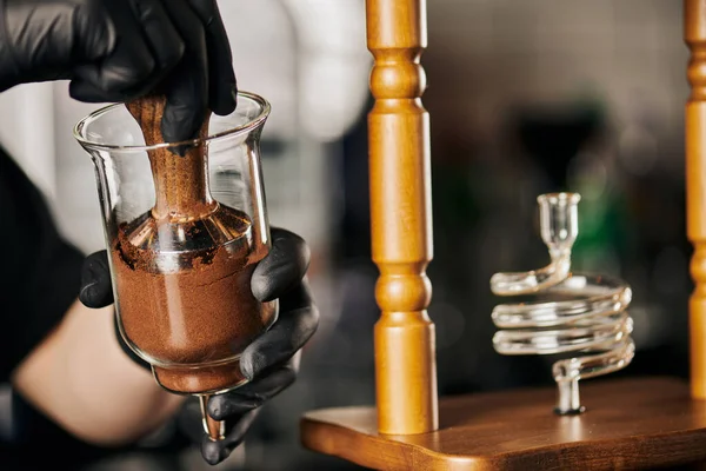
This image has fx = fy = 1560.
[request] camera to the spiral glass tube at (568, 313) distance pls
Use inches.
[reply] approx. 35.2 in
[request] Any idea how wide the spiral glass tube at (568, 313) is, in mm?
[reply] approx. 80 mm
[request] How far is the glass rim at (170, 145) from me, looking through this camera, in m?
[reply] approx. 0.759 m
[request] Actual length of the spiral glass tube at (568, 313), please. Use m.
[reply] approx. 0.126 m
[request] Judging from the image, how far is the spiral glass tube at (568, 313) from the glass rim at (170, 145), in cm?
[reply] approx. 26.7 cm
